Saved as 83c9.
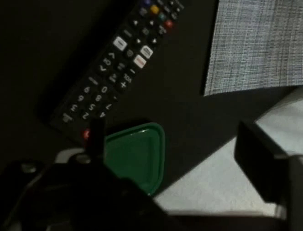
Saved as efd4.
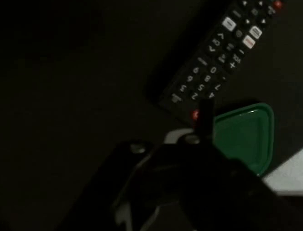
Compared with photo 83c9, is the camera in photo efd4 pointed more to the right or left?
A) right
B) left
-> B
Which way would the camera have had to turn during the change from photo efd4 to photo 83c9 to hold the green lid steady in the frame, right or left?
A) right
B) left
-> B
